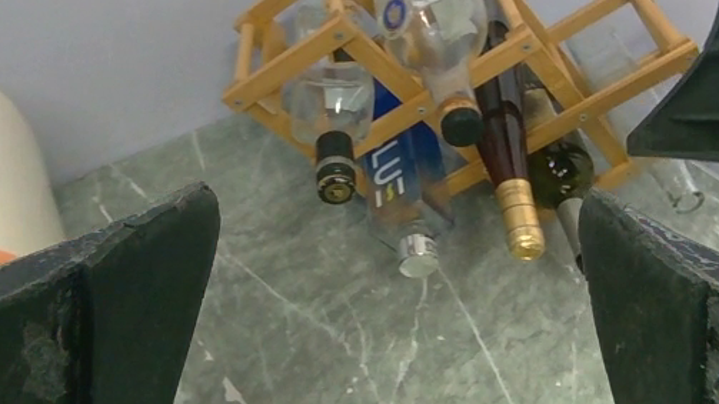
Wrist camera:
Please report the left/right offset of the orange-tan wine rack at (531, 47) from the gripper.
Right by 93 mm

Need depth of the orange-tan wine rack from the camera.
507 mm

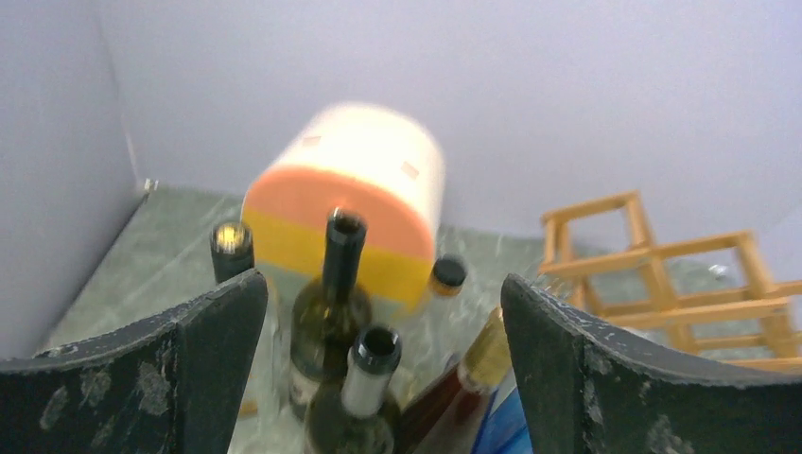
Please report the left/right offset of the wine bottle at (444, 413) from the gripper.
Right by 38 mm

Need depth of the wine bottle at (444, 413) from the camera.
291 mm

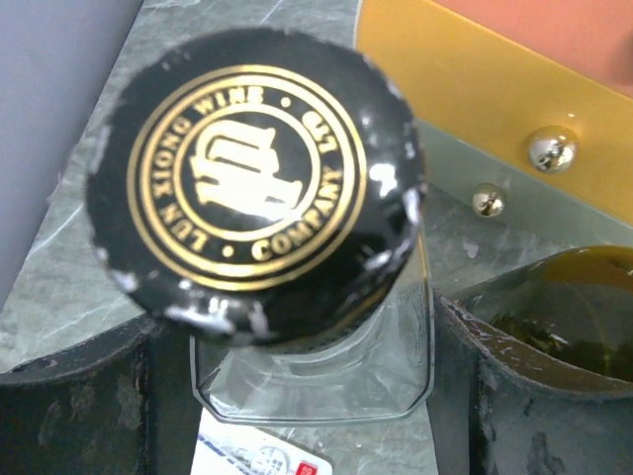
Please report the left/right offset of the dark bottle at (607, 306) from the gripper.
Right by 80 mm

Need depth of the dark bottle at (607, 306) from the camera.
116 mm

